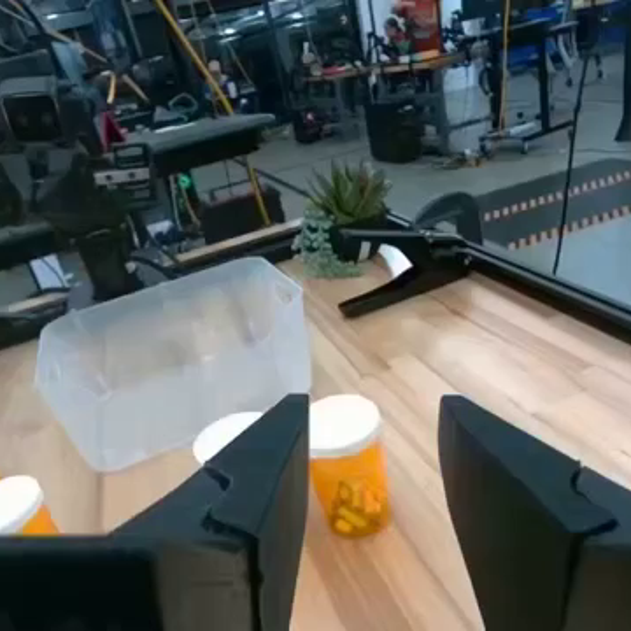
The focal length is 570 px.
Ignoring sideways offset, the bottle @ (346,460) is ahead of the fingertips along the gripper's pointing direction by 143 mm.
